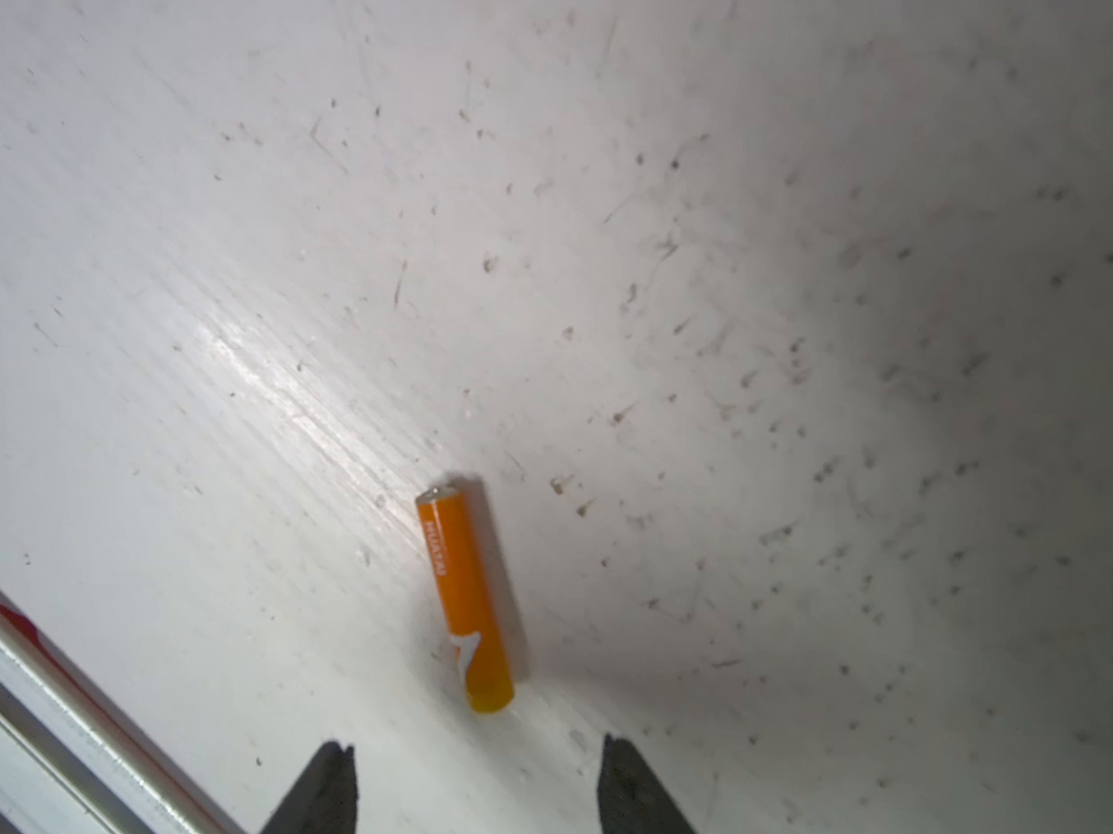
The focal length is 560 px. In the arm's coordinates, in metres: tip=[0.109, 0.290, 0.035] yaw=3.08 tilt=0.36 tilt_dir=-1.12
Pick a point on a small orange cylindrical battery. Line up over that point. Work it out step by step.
Small orange cylindrical battery: pixel (443, 509)
Going straight down, the gripper lands at: (487, 698)
Offset right in the image ≈ -0.009 m
Offset up in the image ≈ 0.036 m
Image right, in the arm's axes = (cos(yaw), sin(yaw)) = (cos(3.08), sin(3.08)) = (-0.998, 0.062)
Image up, in the arm's axes = (-sin(yaw), cos(yaw)) = (-0.062, -0.998)
Move = offset right * image right + offset up * image up = -0.009 * (-0.998, 0.062) + 0.036 * (-0.062, -0.998) = (0.007, -0.036) m
Goal = tip + move = (0.109, 0.290) + (0.007, -0.036) = (0.116, 0.254) m
Distance to move = sqrt(0.007^2 + (-0.036)^2) = 0.037 m
Lined up already (within 0.02 m)? 0.037 >= 0.02, so no
